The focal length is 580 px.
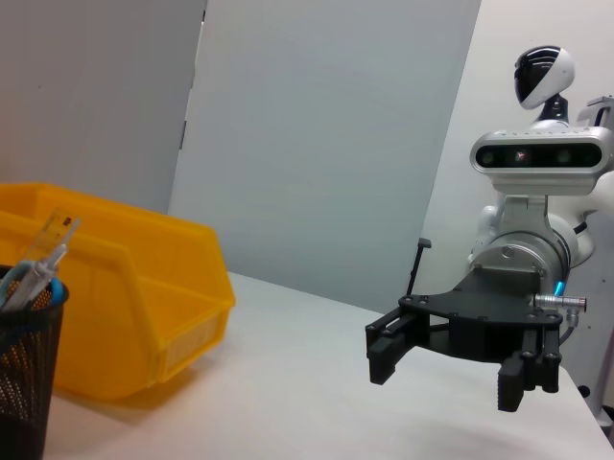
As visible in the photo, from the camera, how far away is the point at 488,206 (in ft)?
7.489

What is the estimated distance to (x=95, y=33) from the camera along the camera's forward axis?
62.6 cm

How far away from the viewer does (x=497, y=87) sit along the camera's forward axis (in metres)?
2.483

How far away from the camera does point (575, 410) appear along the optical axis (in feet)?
2.020

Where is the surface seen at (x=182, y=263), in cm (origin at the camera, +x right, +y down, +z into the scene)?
(-10.5, 2.8, 52.3)

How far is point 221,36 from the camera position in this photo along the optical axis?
0.865 meters

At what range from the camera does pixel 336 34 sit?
0.863 m

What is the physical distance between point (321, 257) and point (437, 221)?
5.827ft

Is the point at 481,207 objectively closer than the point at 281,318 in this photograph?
No

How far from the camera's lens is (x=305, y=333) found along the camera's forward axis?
669mm

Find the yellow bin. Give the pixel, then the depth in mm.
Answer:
(124, 306), 399 mm

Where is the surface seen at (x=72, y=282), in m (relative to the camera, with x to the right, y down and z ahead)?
(-0.158, 0.035, 0.408)

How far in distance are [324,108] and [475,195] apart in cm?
181.4

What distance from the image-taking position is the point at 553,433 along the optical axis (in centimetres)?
54.8

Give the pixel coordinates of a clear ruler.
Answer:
[54,236]

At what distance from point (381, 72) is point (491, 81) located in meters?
1.799

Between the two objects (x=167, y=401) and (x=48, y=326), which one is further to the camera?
(x=167, y=401)

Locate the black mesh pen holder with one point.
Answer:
[24,375]

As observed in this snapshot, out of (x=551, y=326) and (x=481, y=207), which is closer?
(x=551, y=326)

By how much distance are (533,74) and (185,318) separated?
176.0 cm
